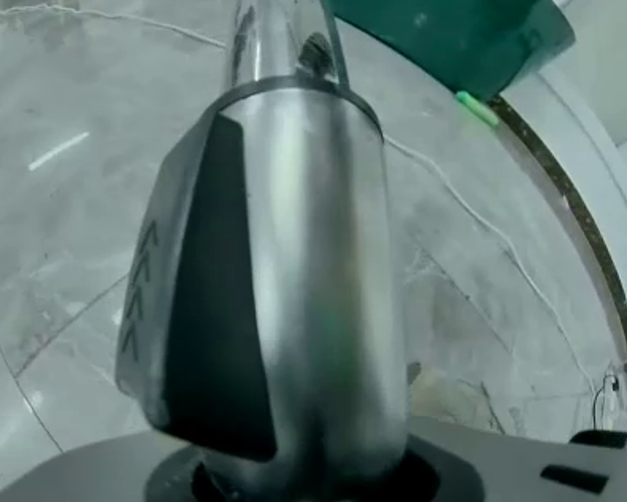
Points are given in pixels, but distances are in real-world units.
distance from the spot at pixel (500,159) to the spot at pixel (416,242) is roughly 68.6 centimetres
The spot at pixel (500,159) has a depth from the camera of 67.6 centimetres.
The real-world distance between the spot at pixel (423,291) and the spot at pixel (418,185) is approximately 18.4 centimetres.
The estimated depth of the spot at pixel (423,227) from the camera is 31.8 centimetres.
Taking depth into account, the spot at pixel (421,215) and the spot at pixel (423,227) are 2.3 centimetres apart.
